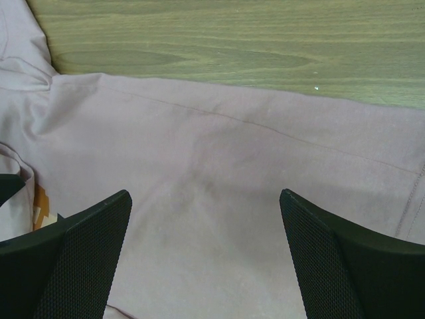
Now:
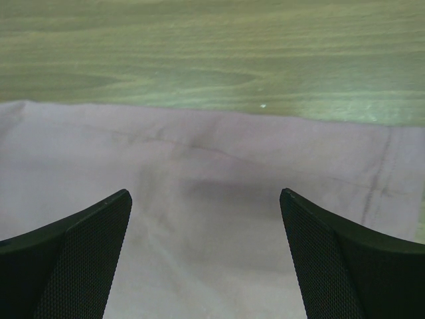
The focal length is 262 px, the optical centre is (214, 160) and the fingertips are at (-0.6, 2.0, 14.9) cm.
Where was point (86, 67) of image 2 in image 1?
[156, 46]
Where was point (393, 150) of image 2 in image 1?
out of view
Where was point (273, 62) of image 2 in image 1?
[330, 47]
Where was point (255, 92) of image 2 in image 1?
[311, 74]
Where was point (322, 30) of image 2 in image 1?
[384, 17]
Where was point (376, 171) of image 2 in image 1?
out of view
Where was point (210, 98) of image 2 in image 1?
[267, 79]
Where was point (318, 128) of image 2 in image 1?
[370, 111]
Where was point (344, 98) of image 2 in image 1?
[401, 84]
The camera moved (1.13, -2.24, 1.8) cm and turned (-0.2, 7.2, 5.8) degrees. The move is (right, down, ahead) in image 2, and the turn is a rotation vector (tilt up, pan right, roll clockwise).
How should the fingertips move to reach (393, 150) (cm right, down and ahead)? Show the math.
Same point in image 1: out of view, so can't triangulate
Depth by eye ≈ 16.6 cm
Right of the camera ≈ 11.5 cm
Down from the camera ≈ -0.7 cm
Offset = (right, down, depth) - fingertips = (11.5, -0.7, 16.6) - (-0.6, 2.0, 14.9) = (12.1, -2.7, 1.7) cm
Between the fingers? no
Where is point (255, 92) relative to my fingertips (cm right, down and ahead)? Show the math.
Same point in image 1: (311, 74)
Lens distortion: small
With the camera's turn undone = (311, 74) rotated by (0.2, -7.2, -5.8) degrees = (266, 69)
Shift in y = 69 - 92 = -23 px
Pixels from centre = 69 - 160 = -91 px
Depth = (focal length × move down - pixels from centre × move ahead) / shift = (262 × (-2.24) - (-91) × 1.8) / (-23) = (-586.88 - (-163.8)) / (-23) = -423.08 / (-23) = 18.4 cm
Right of the camera = (x - centre x) × depth / focal length = (255 - 214) × 18.4 / 262 = 2.9 cm
Down from the camera = (y - centre y) × depth / focal length = (92 - 160) × 18.4 / 262 = -4.8 cm
Offset = (right, down, depth) - fingertips = (2.9, -4.8, 18.4) - (-0.6, 2.0, 14.9) = (3.5, -6.8, 3.5) cm
Between the fingers? no
